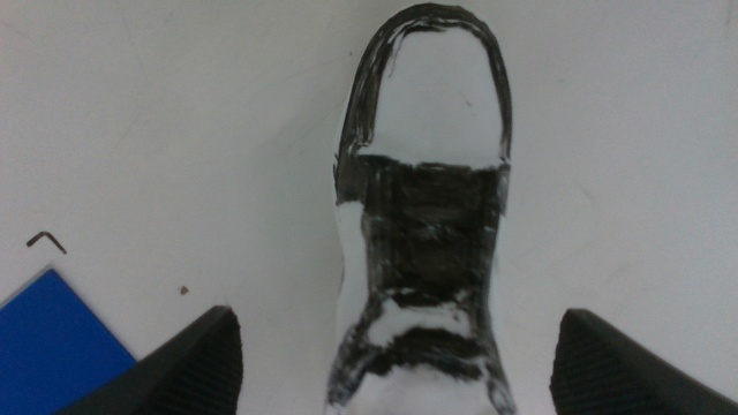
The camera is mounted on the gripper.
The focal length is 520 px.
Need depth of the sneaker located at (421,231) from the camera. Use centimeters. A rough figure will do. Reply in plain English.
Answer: It's about 15cm away.
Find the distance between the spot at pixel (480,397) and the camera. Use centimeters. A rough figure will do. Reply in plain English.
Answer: Somewhere near 13cm.
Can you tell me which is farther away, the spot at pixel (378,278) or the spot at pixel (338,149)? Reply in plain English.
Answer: The spot at pixel (338,149) lies farther out.
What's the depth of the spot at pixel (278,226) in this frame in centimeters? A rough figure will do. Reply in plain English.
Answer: It's about 19cm away.
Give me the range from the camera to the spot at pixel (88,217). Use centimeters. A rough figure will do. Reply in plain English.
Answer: Depth: 18cm.
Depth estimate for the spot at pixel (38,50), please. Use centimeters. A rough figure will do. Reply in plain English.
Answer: Close to 17cm.
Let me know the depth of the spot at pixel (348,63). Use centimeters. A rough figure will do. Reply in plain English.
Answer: 17cm from the camera.
